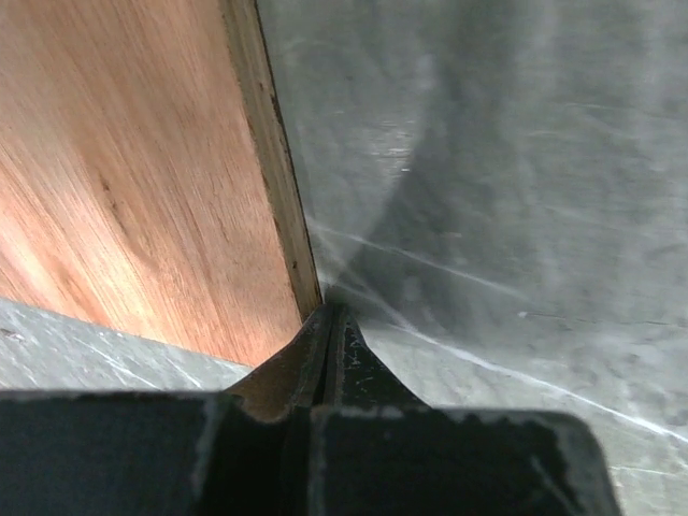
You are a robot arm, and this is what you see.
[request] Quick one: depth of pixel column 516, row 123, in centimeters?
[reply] 9.2 centimeters.
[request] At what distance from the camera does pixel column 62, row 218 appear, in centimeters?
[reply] 15.8 centimeters.
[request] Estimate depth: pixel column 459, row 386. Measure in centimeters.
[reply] 14.8 centimeters.
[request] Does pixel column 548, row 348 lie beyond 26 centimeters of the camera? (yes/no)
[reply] No.
